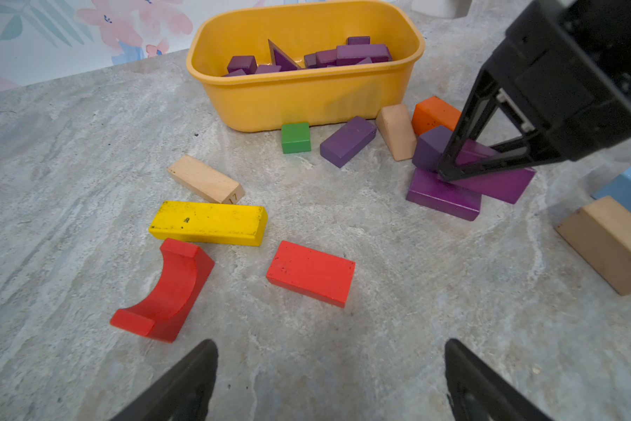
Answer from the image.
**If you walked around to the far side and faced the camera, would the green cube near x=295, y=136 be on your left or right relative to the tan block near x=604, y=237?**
right

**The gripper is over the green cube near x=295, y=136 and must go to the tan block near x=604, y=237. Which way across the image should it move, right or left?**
right

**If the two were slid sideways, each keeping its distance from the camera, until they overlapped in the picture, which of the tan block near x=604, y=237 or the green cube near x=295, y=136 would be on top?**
the tan block

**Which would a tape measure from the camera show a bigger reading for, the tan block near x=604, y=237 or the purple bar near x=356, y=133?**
the purple bar

